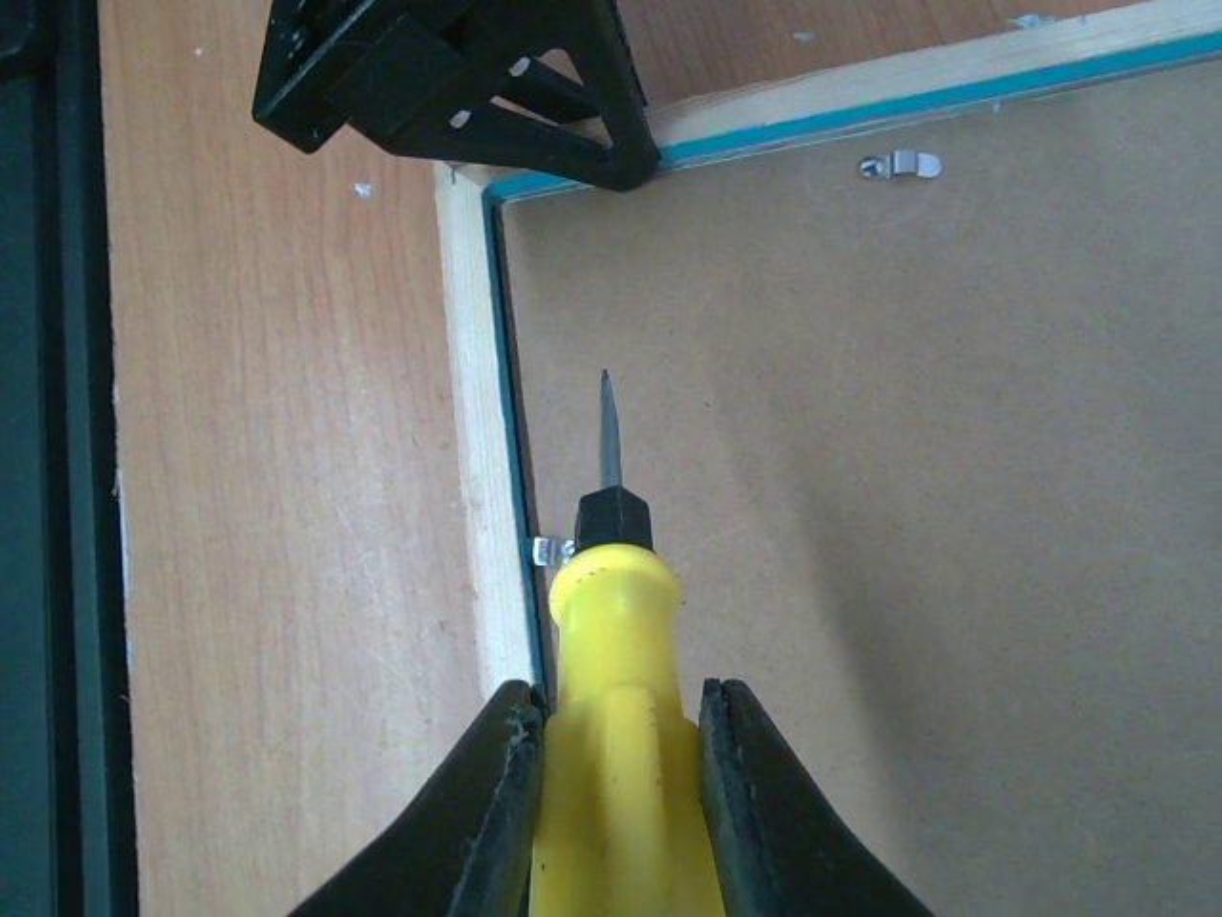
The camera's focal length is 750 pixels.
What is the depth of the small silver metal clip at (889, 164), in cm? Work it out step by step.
Physical span ≈ 2.3 cm
Edge pixels: (860, 164), (942, 164)
Apparent span = 942 - 860 = 82 px
Distance from the camera = focal length * physical span / apparent span = 750 * 2.3 / 82 = 21.0 cm
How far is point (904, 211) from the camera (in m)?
0.217
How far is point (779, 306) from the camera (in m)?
0.217
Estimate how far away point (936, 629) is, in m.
0.196
